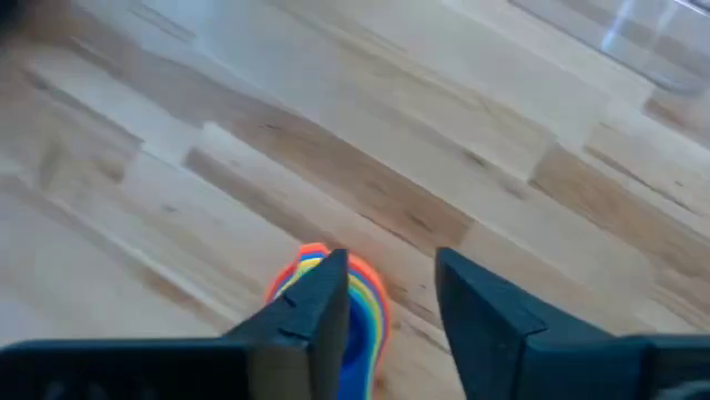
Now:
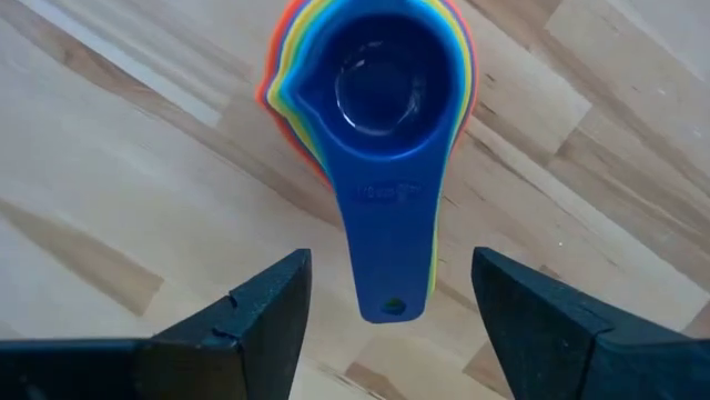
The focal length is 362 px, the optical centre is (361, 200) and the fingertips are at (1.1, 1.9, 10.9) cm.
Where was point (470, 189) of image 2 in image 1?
[415, 366]
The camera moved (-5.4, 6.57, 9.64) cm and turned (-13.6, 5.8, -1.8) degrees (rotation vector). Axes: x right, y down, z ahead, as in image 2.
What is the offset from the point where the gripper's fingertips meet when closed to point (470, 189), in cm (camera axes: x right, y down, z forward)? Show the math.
Same point in image 1: (415, 366)
Lens distortion: small
Corrected for the turn = (415, 366) rotated by (13.6, -5.8, 1.8) degrees = (372, 270)
Parallax in x = 372 − 470 = -98 px
Pixels from centre = 372 − 361 = 11 px
Depth = (focal length × move right − pixels from centre × move ahead) / parallax = (362 × (-5.4) − 11 × 9.64) / (-98) = (-1954.8 − 106.04) / (-98) = -2060.84 / (-98) = 21.0 cm
Right of the camera = (x − centre x) × depth / focal length = (470 − 361) × 21.0 / 362 = 6.3 cm
Down from the camera = (y − centre y) × depth / focal length = (189 − 200) × 21.0 / 362 = -0.6 cm
Offset = (right, down, depth) − fingertips = (6.3, -0.6, 21.0) − (1.1, 1.9, 10.9) = (5.2, -2.5, 10.1) cm
Would closing now pinch that exact spot? no
